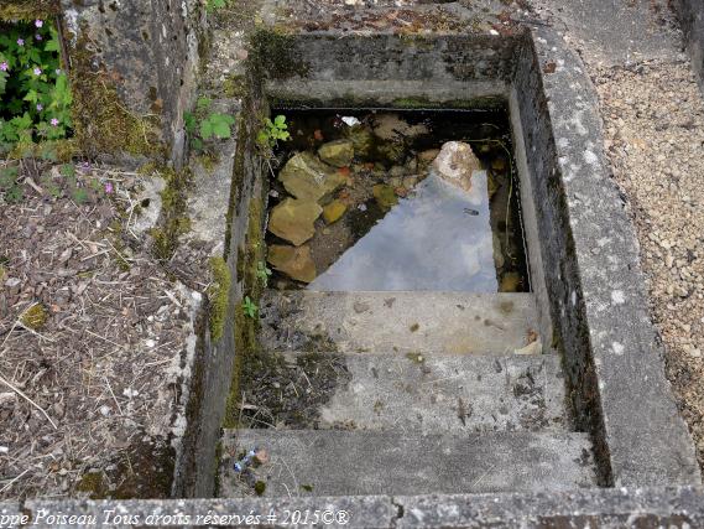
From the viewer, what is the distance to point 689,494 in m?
1.93

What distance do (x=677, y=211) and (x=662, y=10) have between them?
201cm

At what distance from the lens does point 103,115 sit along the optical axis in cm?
312

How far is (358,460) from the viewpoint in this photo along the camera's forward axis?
3142 mm

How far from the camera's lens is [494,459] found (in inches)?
124

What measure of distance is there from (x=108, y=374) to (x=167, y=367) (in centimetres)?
24

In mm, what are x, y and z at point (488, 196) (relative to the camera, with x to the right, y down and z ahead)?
(1090, -545, 5005)

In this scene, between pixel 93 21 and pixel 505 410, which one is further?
pixel 505 410

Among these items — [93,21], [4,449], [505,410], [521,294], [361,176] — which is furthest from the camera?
[361,176]

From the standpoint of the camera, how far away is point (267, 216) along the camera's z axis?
4.79 meters

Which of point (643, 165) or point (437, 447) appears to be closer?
point (437, 447)

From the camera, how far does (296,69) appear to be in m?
4.89

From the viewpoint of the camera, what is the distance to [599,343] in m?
3.18

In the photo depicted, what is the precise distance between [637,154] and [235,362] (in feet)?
9.33

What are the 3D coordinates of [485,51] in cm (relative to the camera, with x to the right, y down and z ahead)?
(102, -162, 477)

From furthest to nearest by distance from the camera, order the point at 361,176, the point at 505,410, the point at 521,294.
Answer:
the point at 361,176 → the point at 521,294 → the point at 505,410

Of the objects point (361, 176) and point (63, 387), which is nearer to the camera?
point (63, 387)

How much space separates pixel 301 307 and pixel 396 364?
2.84ft

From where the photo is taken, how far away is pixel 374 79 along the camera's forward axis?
196 inches

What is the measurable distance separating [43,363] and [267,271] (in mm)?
1770

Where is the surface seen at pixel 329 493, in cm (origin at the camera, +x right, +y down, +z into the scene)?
(-11, 112, 306)

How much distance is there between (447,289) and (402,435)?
1.61m

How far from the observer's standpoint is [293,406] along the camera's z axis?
3.58 m
